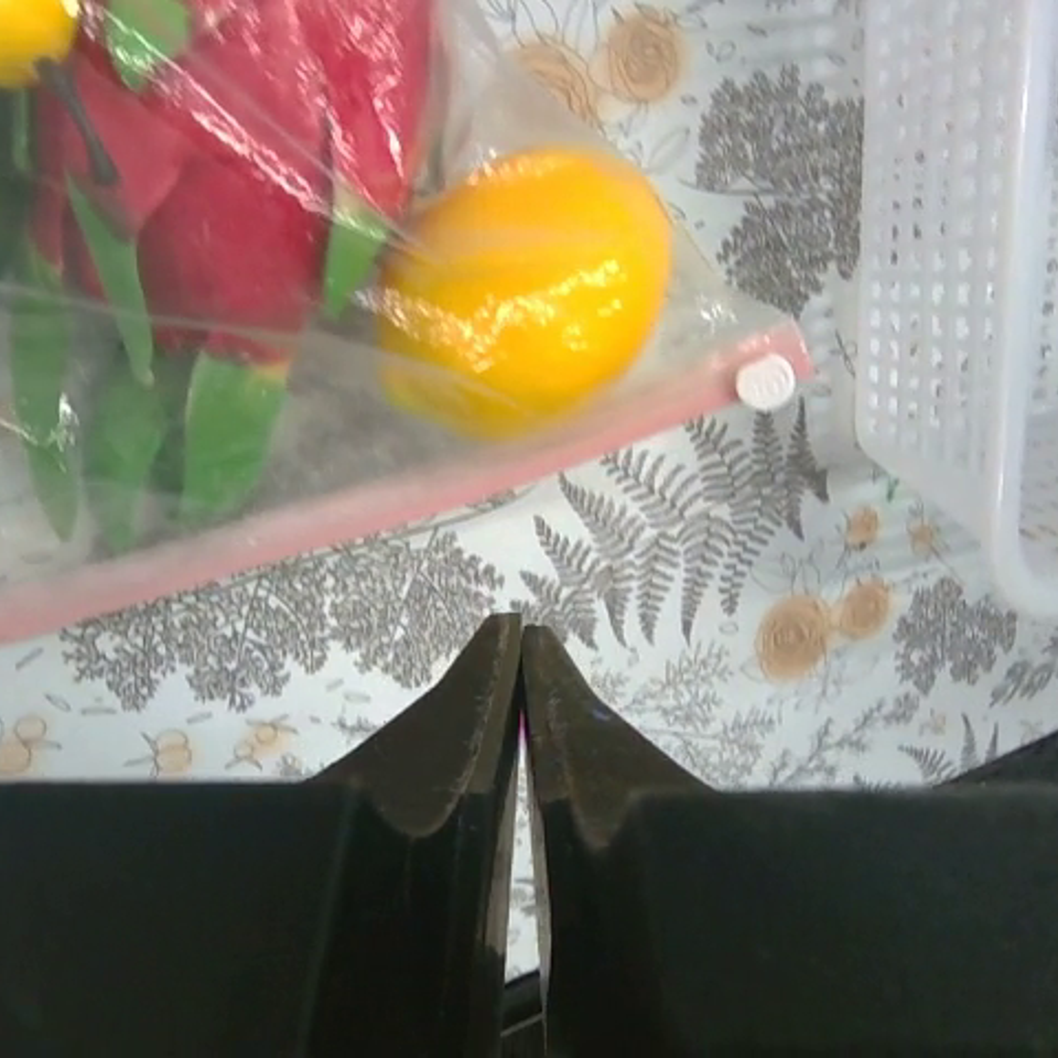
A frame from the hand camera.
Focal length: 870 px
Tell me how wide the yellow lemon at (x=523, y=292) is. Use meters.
0.070
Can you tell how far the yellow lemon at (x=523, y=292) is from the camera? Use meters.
0.199
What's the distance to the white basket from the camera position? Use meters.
0.393
